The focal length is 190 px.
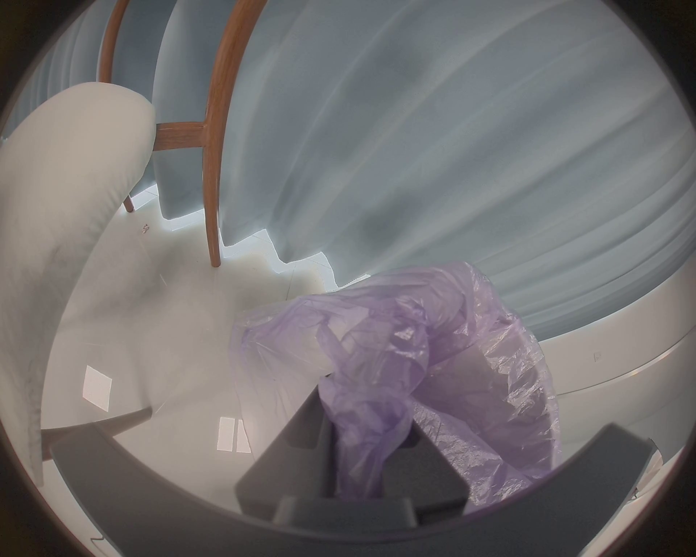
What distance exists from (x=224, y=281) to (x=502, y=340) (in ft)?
1.87

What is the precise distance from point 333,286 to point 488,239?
499 millimetres

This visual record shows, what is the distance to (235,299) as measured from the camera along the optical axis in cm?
45.1

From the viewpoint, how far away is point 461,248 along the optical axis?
478 millimetres

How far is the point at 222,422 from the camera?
1.040 ft

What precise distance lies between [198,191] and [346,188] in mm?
388

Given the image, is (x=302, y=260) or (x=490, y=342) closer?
(x=490, y=342)

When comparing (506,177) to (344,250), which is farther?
(344,250)

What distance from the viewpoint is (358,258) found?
52.2cm

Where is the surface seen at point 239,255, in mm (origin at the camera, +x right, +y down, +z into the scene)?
(-315, -68, 496)

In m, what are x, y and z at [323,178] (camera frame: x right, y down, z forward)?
(-0.046, -0.186, 0.321)

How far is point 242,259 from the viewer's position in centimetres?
49.8

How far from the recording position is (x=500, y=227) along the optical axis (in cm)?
39.0

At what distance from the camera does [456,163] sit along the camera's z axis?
0.961 feet

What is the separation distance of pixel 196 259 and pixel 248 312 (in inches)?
8.01

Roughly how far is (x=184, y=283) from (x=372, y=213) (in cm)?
50.8

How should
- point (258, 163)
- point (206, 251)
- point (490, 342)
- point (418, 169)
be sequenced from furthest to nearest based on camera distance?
point (206, 251)
point (418, 169)
point (258, 163)
point (490, 342)

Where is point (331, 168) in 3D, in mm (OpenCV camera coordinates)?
(-29, -193, 300)

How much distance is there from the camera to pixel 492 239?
415mm

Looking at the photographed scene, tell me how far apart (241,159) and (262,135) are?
0.170 feet

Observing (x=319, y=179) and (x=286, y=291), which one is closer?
(x=319, y=179)

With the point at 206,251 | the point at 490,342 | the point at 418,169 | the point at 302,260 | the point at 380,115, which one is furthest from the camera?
the point at 302,260

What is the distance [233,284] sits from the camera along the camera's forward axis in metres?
0.46
